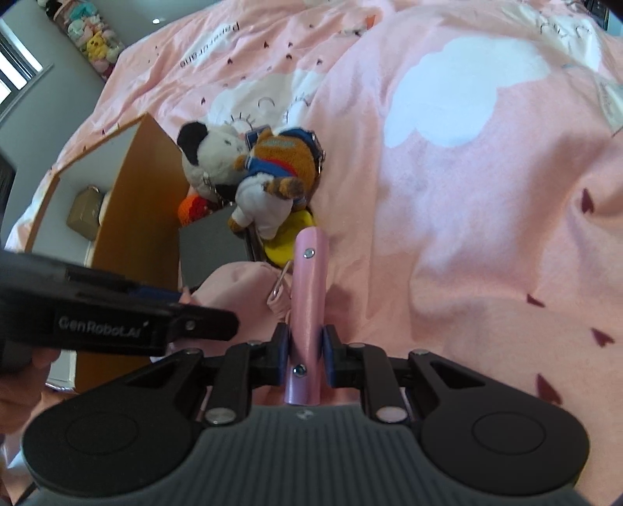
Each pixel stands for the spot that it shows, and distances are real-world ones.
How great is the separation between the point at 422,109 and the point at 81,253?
0.480m

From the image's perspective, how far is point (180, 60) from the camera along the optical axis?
53.2cm

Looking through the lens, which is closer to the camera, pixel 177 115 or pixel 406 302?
pixel 406 302

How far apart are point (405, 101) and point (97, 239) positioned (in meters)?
0.271

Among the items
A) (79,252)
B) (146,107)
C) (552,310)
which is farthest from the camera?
(146,107)

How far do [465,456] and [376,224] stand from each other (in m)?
0.198

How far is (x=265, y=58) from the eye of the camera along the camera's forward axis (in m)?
0.433

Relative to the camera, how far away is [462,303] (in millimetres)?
129

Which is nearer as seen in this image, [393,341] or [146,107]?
[393,341]

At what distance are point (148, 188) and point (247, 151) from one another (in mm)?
110

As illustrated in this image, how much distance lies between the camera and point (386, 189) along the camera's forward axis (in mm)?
213

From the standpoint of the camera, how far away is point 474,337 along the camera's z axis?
10.9cm

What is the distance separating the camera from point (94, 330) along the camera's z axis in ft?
0.266

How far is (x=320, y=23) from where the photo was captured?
0.413m

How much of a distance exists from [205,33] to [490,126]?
68.2 cm

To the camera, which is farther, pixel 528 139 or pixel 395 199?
pixel 395 199

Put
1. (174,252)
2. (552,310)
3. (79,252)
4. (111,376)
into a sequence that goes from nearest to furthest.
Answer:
(552,310), (111,376), (174,252), (79,252)

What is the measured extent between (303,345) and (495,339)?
3.44 inches

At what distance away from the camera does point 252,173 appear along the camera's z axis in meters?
0.239

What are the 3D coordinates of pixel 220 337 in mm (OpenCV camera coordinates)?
(-49, 42, 157)

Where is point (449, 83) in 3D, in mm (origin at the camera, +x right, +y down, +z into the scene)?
(102, -128, 161)

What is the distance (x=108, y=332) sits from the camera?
0.086 meters

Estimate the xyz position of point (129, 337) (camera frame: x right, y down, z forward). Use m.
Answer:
(-0.067, 0.028, 0.093)
